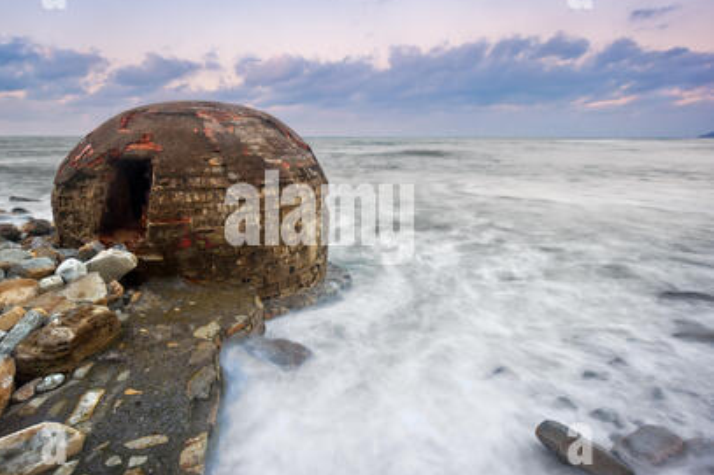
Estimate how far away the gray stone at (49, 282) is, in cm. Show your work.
Endpoints: (38, 287), (63, 280)
Physical size ≈ 19.6 cm
Apparent size = √((63 - 38)² + (287 - 280)²) = 26 px
Focal length ≈ 390 px
Distance from the camera = focal length × physical size / apparent size = 390 × 19.6 / 26 = 294.0 cm
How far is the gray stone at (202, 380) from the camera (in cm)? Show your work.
Endpoints: (209, 365), (194, 400)
Physical size ≈ 23.3 cm
Apparent size = √((209 - 194)² + (400 - 365)²) = 38 px
Distance from the camera = focal length × physical size / apparent size = 390 × 23.3 / 38 = 239.1 cm
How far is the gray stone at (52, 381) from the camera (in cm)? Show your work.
Endpoints: (36, 390), (65, 375)
Physical size ≈ 19.4 cm
Apparent size = √((65 - 36)² + (390 - 375)²) = 33 px
Distance from the camera = focal length × physical size / apparent size = 390 × 19.4 / 33 = 229.3 cm
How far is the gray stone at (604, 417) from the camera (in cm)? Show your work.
Endpoints: (589, 413), (623, 424)
Physical size ≈ 26.3 cm
Apparent size = √((623 - 589)² + (424 - 413)²) = 36 px
Distance from the camera = focal length × physical size / apparent size = 390 × 26.3 / 36 = 284.9 cm
